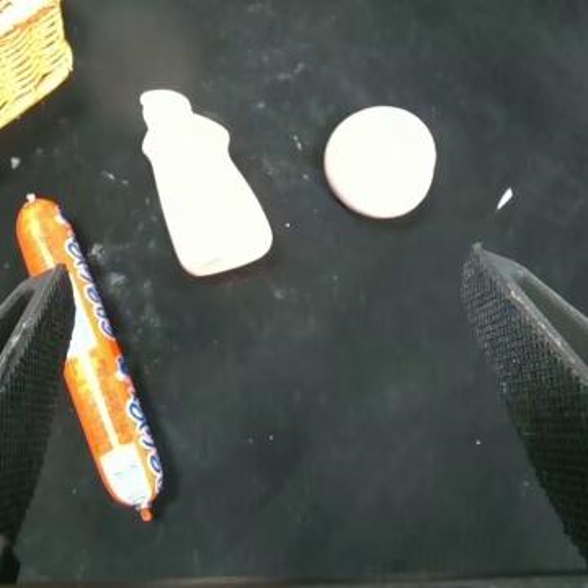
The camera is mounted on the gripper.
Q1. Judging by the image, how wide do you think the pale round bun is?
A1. 0.066 m

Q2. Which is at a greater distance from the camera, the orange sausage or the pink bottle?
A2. The pink bottle

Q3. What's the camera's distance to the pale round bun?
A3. 0.317 m

